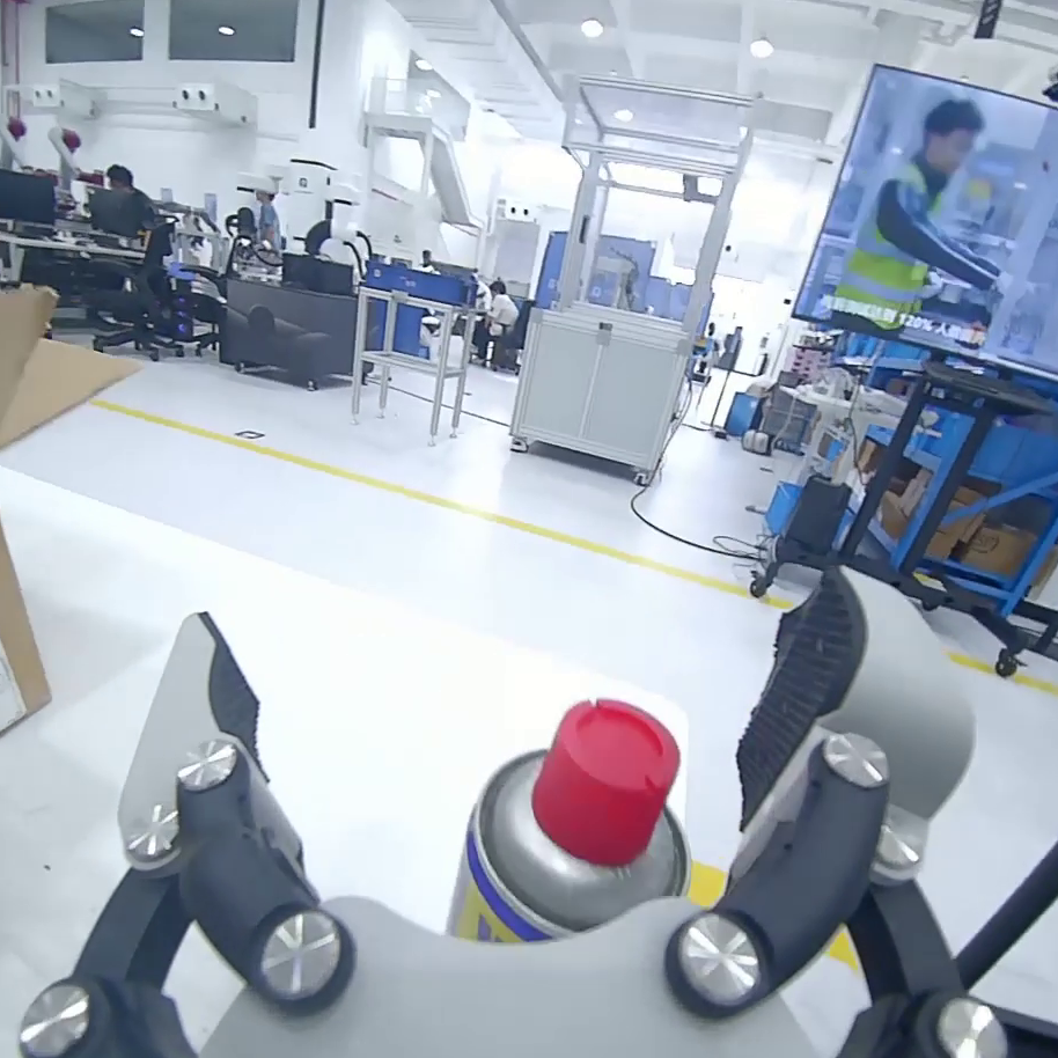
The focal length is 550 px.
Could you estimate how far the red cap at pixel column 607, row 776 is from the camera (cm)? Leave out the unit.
13.6
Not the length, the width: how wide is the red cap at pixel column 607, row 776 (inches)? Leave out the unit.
1.3
